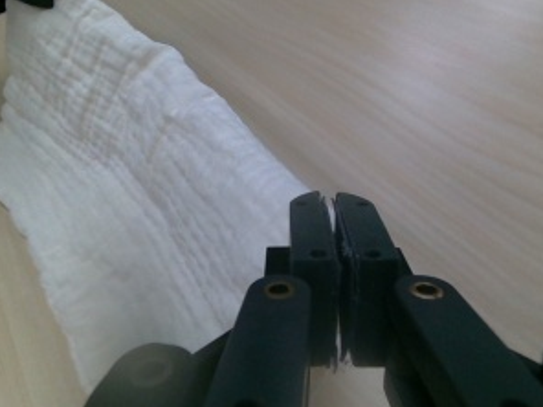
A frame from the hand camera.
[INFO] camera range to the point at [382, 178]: 22.7 cm
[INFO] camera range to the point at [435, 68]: 28.1 cm
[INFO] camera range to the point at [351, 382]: 16.4 cm
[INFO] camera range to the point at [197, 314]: 18.2 cm
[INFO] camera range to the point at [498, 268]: 18.3 cm
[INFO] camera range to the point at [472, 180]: 21.6 cm
